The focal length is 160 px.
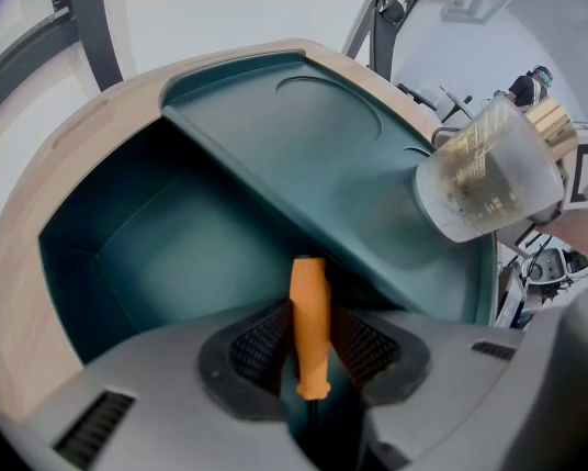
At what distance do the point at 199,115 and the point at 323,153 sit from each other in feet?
0.227

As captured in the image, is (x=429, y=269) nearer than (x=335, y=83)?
Yes

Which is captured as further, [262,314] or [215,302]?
[215,302]

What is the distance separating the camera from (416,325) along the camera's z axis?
0.179 ft

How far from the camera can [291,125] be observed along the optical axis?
3.08 inches

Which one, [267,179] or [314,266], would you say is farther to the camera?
[314,266]

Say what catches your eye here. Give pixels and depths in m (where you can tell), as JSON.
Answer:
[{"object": "open dark green drawer", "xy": [136, 239]}, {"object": "green box", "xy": [318, 152], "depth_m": 0.077}, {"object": "screwdriver", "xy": [309, 317], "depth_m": 0.098}]

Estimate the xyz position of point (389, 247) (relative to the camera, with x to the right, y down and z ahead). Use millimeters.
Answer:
(45, 6, 71)

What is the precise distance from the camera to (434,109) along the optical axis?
69.5cm

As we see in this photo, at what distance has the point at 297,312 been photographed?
0.326ft

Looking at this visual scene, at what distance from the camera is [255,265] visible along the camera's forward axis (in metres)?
0.116

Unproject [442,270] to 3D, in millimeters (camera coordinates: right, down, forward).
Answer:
(82, 21, 72)

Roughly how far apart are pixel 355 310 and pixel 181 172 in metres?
0.158

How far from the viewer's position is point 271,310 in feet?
0.273

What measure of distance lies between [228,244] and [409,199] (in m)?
0.120

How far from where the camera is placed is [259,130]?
7.4 centimetres

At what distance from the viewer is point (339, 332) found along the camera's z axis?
0.294ft

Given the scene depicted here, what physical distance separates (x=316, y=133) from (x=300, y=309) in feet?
0.337
